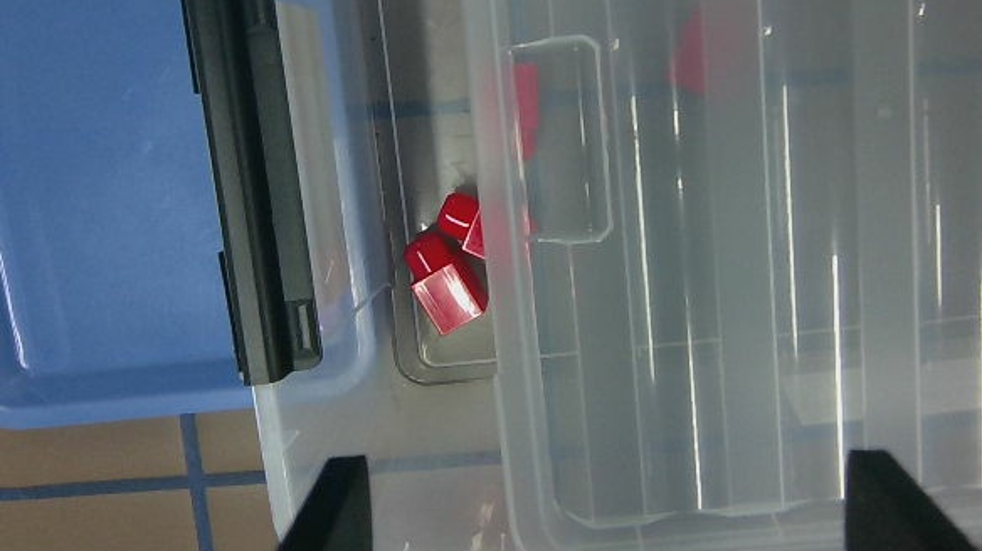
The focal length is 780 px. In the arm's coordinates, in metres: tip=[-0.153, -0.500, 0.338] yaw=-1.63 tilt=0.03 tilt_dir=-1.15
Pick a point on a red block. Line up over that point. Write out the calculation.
Red block: at (446, 286)
Where the gripper would land: (554, 225)
Gap right in the picture ≈ -0.066 m
Gap up in the picture ≈ -0.031 m
Picture right, in the arm's axes = (cos(yaw), sin(yaw)) = (cos(-1.63), sin(-1.63)) = (-0.059, -0.998)
Picture up, in the arm's axes = (-sin(yaw), cos(yaw)) = (0.998, -0.059)
Move = gap right × picture right + gap up × picture up = -0.066 × (-0.059, -0.998) + (-0.031) × (0.998, -0.059) = (-0.027, 0.068) m
Goal = tip + move = (-0.153, -0.500) + (-0.027, 0.068) = (-0.180, -0.432) m
Distance to move = √((-0.027)² + 0.068²) = 0.073 m
Lined up to begin with (within 0.02 m)? 0.073 ≥ 0.02, so no
